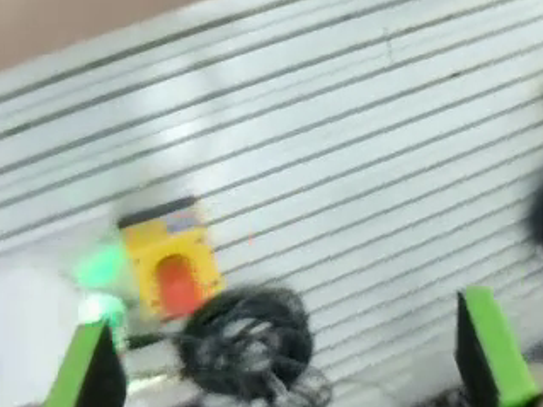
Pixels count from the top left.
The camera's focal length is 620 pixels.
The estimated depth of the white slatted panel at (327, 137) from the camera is 58.4 centimeters.
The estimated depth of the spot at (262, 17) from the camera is 51.4 centimeters.
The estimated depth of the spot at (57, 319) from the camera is 51.0 centimeters.
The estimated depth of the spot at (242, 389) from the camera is 64.7 centimeters.
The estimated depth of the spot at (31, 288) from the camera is 52.8 centimeters.
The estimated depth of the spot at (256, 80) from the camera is 53.9 centimeters.
